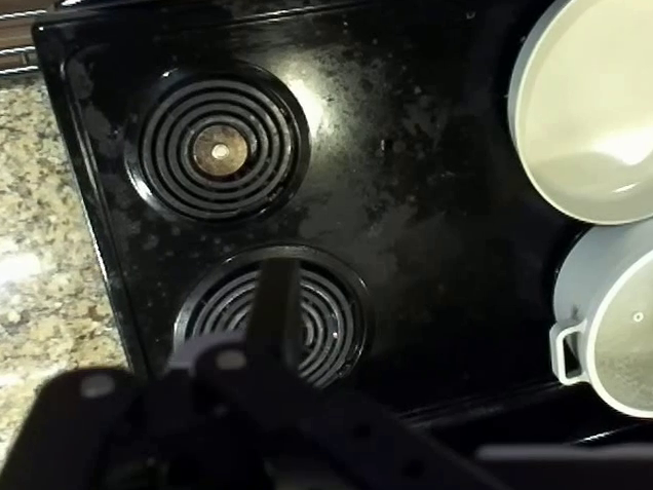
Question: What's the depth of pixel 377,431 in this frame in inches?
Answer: 3.6 inches.

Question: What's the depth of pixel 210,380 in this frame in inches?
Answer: 4.4 inches.

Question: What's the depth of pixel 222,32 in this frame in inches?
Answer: 28.7 inches.

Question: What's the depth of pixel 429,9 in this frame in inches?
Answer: 29.9 inches.

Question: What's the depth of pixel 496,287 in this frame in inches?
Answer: 36.1 inches.

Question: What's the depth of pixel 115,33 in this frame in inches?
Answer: 27.9 inches.

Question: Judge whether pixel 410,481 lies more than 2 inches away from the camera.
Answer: Yep.

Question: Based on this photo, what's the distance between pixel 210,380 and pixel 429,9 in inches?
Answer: 27.9 inches.

